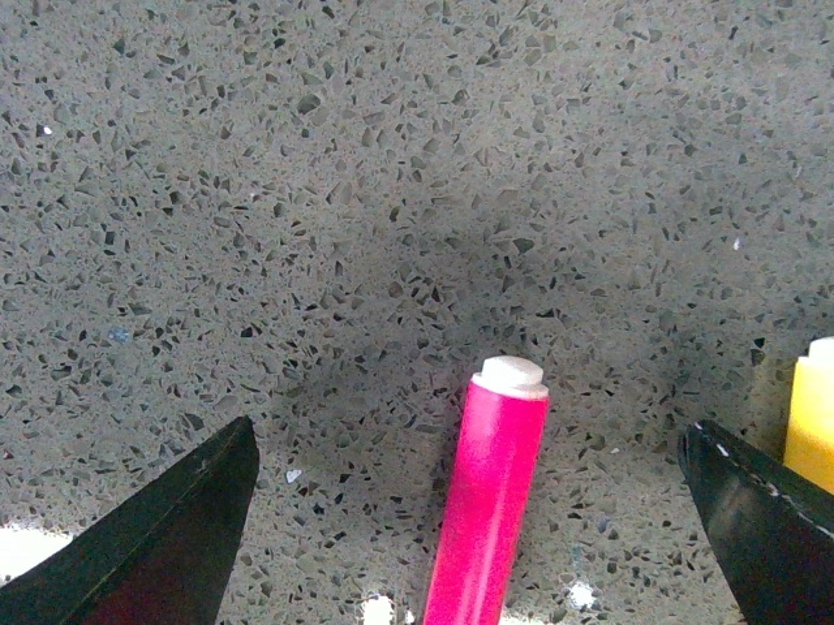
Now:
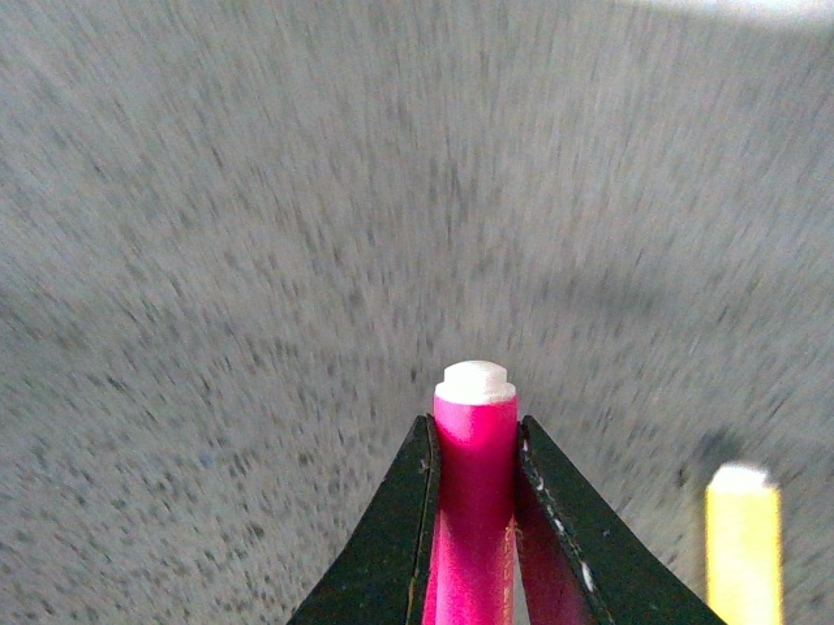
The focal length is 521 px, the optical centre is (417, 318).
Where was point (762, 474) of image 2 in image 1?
out of view
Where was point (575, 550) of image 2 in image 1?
on the gripper
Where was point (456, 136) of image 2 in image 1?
out of view
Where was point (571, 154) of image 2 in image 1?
out of view
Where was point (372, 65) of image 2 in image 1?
out of view
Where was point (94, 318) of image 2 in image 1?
out of view
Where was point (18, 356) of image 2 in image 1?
out of view
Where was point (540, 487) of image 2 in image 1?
on the gripper
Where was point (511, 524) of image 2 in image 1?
on the gripper
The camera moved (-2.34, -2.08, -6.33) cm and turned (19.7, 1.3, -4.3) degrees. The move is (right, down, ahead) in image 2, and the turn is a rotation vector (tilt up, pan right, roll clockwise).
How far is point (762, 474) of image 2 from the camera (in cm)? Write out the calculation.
Same point in image 1: out of view, so can't triangulate
Estimated depth ≈ 16.5 cm
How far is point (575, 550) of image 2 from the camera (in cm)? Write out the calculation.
Same point in image 1: it moves with the camera, so can't triangulate
Estimated depth ≈ 6.5 cm
